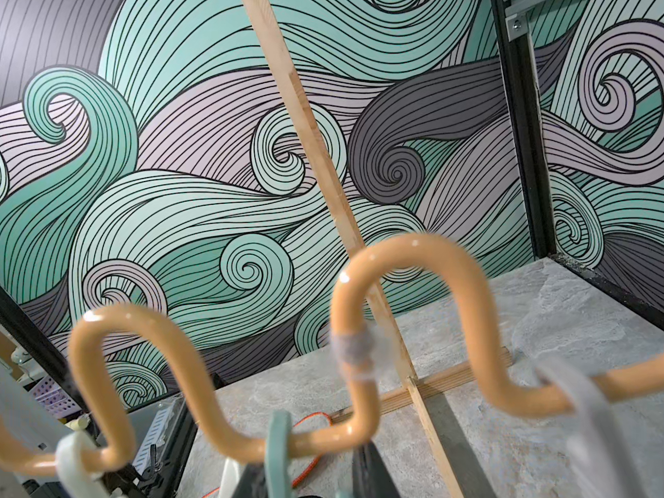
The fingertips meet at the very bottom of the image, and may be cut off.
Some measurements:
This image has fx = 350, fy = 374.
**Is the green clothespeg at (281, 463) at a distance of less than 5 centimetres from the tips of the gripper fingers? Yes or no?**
yes

